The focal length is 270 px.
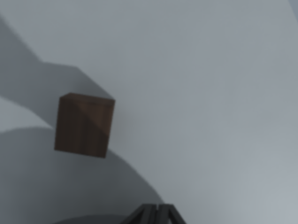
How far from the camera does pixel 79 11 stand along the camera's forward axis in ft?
0.402

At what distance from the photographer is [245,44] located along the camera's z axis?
132 millimetres

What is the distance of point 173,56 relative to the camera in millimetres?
130

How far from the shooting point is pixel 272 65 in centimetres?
13.4

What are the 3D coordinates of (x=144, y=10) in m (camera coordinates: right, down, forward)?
(-0.003, -0.050, 0.125)

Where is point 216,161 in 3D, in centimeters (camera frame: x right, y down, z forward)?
(3.7, 2.7, 14.1)

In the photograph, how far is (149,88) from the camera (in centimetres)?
13.2

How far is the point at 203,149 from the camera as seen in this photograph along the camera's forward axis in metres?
0.139

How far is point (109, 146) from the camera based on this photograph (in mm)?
135

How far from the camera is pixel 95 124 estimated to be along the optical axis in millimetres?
109

